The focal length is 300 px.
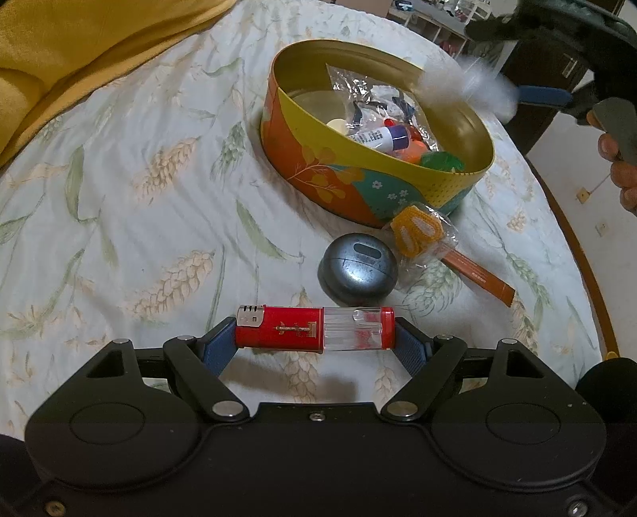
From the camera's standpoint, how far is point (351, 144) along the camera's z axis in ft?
0.74

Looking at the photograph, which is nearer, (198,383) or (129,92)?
(198,383)

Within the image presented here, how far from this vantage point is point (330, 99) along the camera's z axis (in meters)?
0.41

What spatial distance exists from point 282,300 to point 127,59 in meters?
0.44

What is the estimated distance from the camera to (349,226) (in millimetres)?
289

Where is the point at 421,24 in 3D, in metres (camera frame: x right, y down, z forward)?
(0.936, -2.015, 1.971)

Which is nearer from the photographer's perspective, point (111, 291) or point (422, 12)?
point (111, 291)

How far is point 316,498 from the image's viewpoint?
0.04m

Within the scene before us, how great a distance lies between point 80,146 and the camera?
0.23m

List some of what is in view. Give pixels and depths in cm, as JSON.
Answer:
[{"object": "orange stick packet", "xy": [482, 274], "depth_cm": 27.6}, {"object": "small bottle", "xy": [380, 137], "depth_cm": 25.6}, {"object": "round grey case", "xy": [358, 268], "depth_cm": 23.6}, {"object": "red lighter", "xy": [314, 327], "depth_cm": 12.9}]

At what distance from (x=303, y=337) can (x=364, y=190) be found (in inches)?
6.61

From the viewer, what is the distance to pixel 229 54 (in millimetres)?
398

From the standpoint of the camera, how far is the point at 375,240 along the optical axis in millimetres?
255

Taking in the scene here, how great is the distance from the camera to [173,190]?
0.24 meters

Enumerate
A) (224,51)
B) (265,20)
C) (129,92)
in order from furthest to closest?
(265,20), (224,51), (129,92)

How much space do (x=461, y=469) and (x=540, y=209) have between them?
0.55m

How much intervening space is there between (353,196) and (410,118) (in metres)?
0.20

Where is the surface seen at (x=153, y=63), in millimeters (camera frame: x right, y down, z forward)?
(-257, -293, 347)
